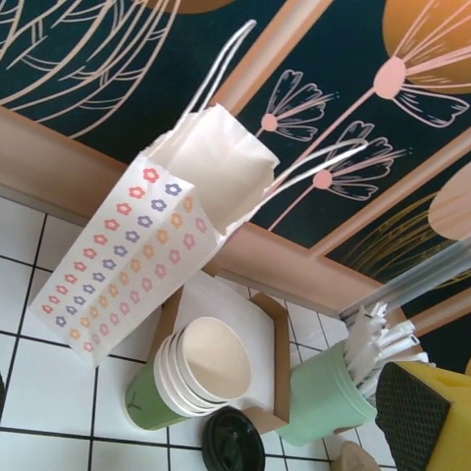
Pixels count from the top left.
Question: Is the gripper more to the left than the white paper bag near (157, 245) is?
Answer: Nope

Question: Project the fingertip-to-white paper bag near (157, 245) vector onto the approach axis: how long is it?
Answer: Around 25.6 centimetres forward.

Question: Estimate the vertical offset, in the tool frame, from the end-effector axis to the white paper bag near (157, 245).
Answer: Go 9.7 centimetres down.

